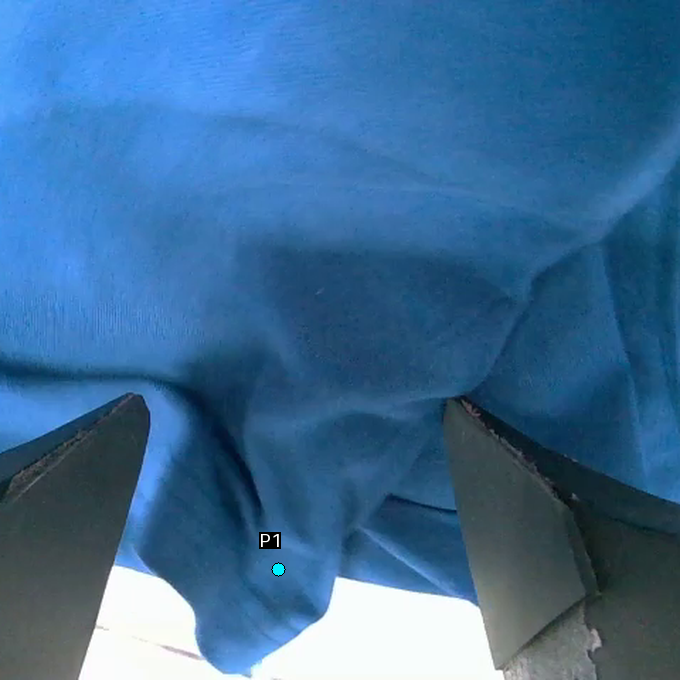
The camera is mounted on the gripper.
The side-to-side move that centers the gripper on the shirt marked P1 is 6 mm to the left.
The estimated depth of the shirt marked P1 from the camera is 171 mm.
